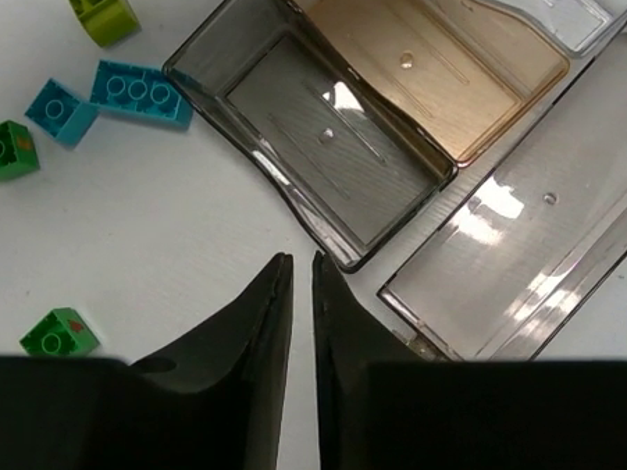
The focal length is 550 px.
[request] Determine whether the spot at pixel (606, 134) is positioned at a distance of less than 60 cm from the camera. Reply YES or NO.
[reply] YES
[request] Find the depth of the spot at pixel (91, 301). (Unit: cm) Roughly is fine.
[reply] 37 cm
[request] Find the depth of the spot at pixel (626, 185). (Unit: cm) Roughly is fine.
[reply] 32 cm
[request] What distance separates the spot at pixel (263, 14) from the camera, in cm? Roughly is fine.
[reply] 33 cm
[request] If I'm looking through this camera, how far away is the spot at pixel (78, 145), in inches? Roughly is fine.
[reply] 15 in
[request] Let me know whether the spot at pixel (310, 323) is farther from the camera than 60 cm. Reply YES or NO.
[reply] NO
